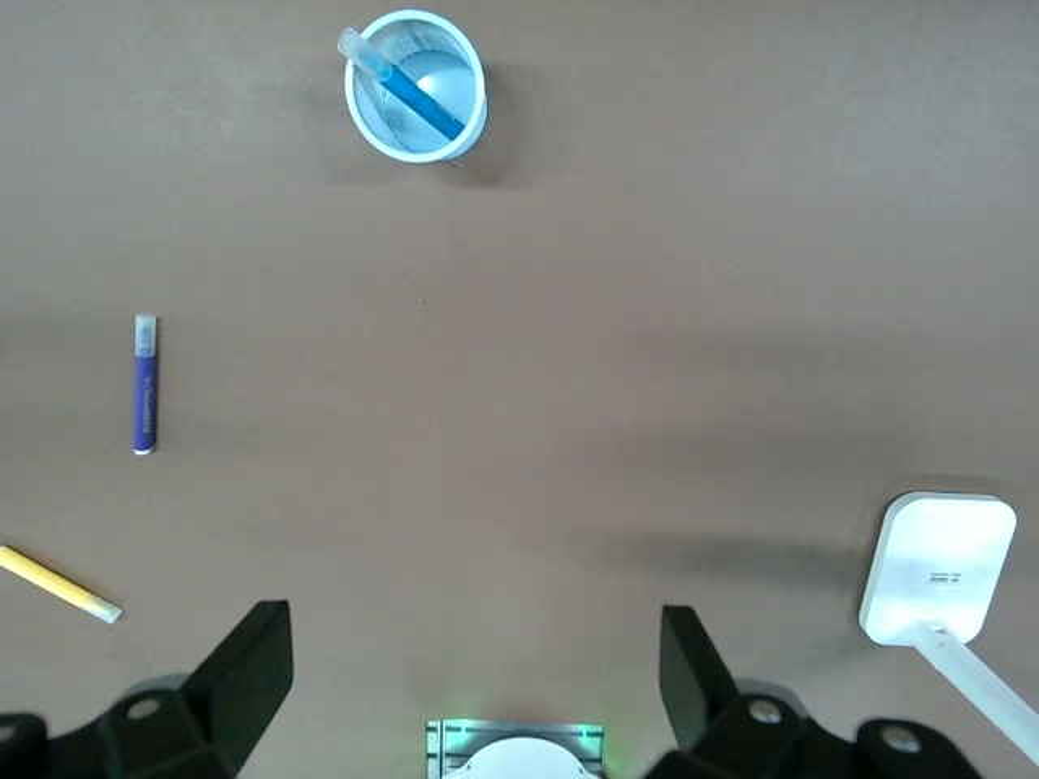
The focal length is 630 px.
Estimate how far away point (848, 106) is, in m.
0.490
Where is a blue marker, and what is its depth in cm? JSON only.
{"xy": [146, 374], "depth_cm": 55.1}
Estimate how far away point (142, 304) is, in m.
0.541
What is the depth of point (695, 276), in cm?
53.1
